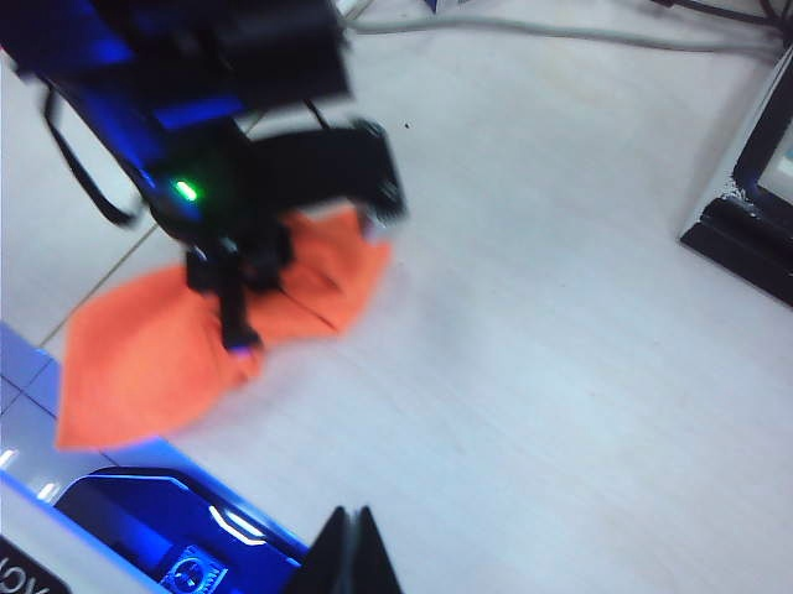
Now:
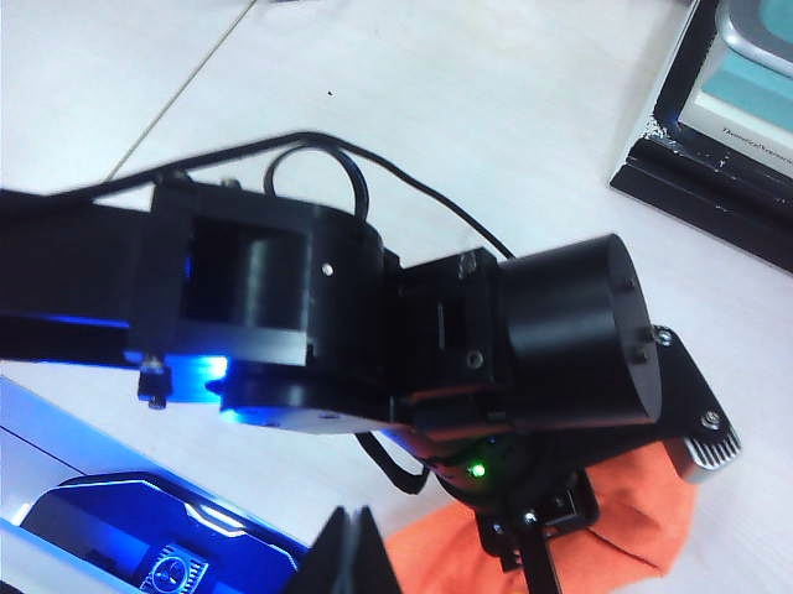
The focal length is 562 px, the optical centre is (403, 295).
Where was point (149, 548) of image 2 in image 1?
[171, 547]
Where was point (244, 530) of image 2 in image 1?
[264, 539]
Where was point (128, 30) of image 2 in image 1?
hidden
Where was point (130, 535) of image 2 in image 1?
[155, 531]
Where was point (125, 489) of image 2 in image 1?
[154, 485]
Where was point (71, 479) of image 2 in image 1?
[103, 468]
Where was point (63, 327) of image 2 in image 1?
moved
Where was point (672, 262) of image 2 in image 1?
[738, 326]
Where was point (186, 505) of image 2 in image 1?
[211, 508]
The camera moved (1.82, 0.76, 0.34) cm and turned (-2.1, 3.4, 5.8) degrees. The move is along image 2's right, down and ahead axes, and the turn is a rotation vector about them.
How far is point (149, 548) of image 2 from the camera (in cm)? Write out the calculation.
Same point in image 1: (171, 547)
Lens distortion: small
Corrected for the turn = (171, 547) rotated by (2.1, -3.4, -5.8) degrees = (161, 553)
Disparity in x = 161 - 149 = 12 px
Pixels from centre = 161 - 403 = -242 px
Depth = (focal length · move right - pixels from centre · move ahead) / disparity = (562 · 1.82 - (-242) · 0.34) / 12 = (1022.84 - (-82.28)) / 12 = 1105.12 / 12 = 92.1 cm
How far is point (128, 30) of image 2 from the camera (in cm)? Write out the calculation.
Same point in image 1: hidden, so can't triangulate
Depth by eye ≈ 45.1 cm
